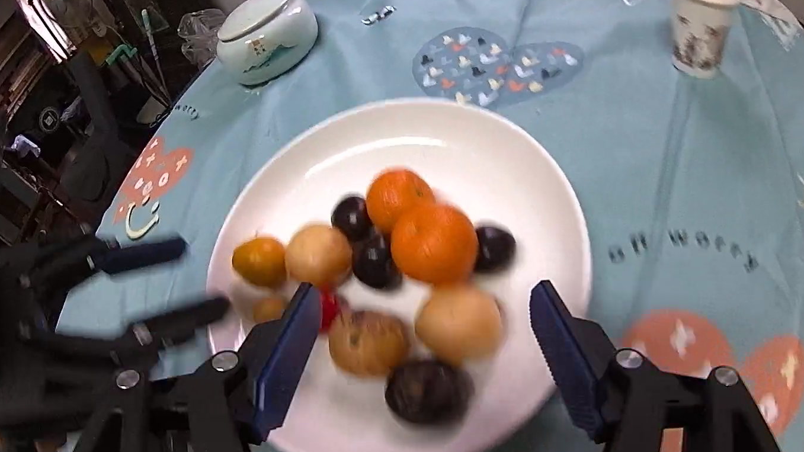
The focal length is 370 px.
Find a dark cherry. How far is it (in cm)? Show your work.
Pixel: (496, 244)
Edge pixels: (494, 271), (496, 227)
Size in the image = √((496 - 494)² + (271 - 227)²) = 44 px
True size ≈ 2.5 cm
Distance = focal length × true size / size in the image = 370 × 2.5 / 44 = 21.0 cm
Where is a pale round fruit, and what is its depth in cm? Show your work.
Pixel: (460, 319)
Edge pixels: (416, 336), (498, 310)
Size in the image = √((498 - 416)² + (336 - 310)²) = 86 px
True size ≈ 4.4 cm
Distance = focal length × true size / size in the image = 370 × 4.4 / 86 = 18.9 cm
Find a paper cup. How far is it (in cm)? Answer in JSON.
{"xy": [704, 8], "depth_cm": 21.0}
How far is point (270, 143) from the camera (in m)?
0.334
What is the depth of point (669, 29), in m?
0.300
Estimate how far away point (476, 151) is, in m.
0.249
